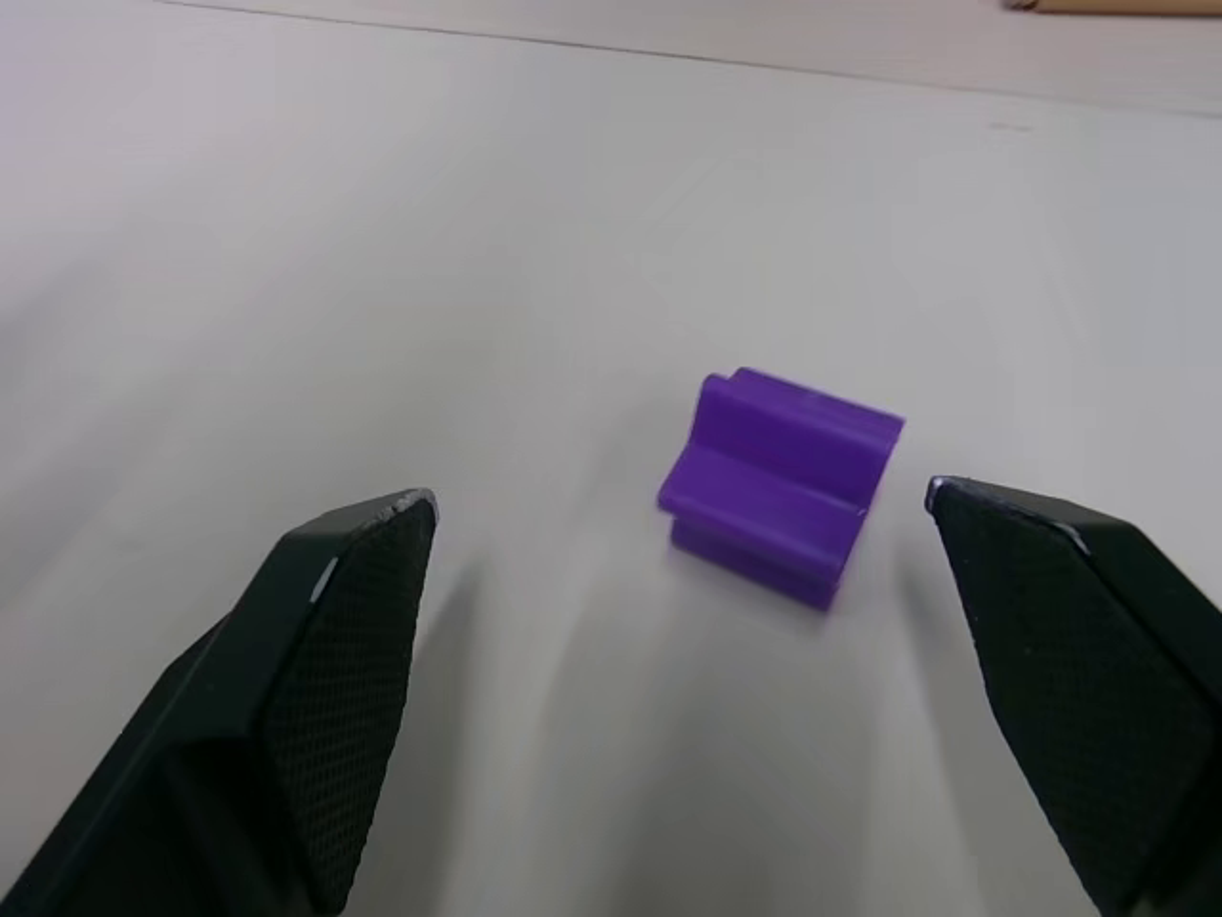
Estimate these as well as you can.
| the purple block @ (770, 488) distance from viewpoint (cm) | 11.6 |
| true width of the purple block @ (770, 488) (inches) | 1.2 |
